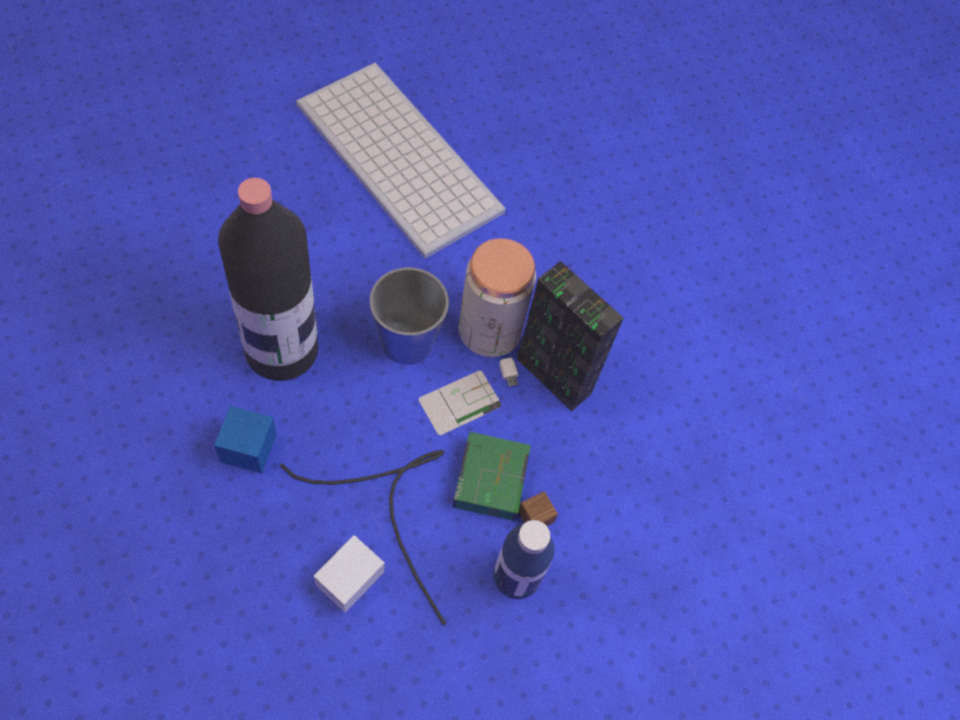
Query: Hey, which is nearer the camera, point (942,280) or the jar at (496,297)?
Result: The jar at (496,297).
Query: I want to know how far the card at (460,402) is from the camera. Measure in m.
Result: Approx. 1.22 m.
Query: So how far is the box at (567,335) from the card at (460,402), in m?
Result: Approx. 0.17 m.
Query: Report the point-to-point distance between the cube at (538,509) and the jar at (496,297). Measure in m.
Result: Approx. 0.24 m.
